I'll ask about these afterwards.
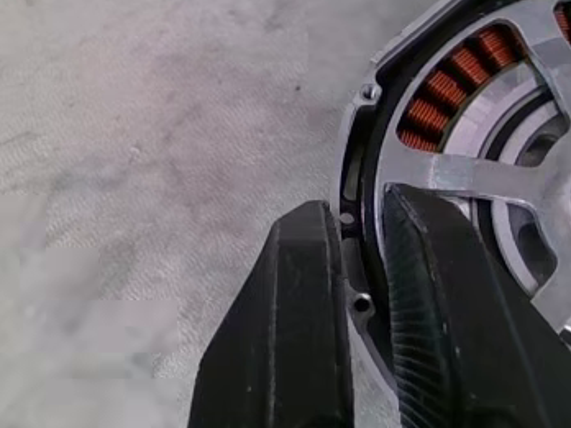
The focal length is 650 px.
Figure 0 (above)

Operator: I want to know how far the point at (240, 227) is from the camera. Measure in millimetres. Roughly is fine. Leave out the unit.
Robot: 131
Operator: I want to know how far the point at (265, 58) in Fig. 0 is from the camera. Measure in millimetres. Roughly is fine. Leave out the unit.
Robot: 140
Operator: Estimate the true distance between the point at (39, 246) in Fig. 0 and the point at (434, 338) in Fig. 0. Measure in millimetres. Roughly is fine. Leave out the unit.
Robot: 92
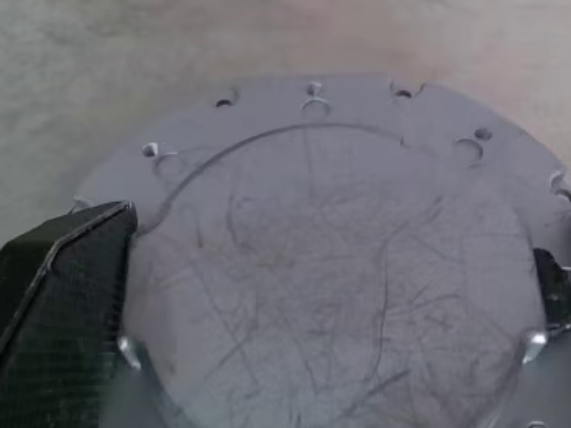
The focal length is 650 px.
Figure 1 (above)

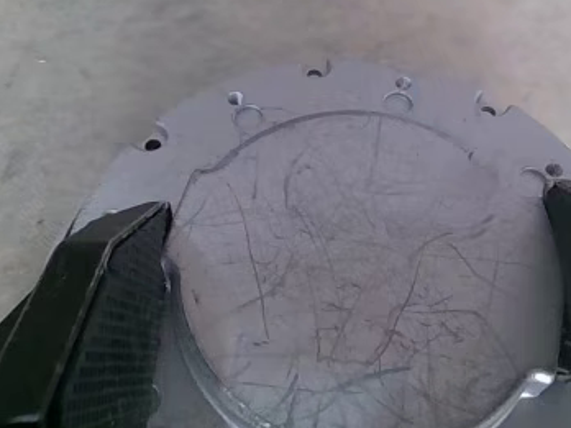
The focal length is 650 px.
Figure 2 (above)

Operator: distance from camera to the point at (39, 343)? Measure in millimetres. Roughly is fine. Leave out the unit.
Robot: 64
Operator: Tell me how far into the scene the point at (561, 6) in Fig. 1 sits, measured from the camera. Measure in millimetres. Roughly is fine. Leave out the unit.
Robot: 173
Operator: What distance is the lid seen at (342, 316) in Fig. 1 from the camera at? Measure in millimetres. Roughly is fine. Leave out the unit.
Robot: 89
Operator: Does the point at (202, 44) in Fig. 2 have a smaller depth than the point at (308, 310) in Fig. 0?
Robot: no
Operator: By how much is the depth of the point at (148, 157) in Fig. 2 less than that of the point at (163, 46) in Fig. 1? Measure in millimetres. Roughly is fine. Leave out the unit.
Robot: 59
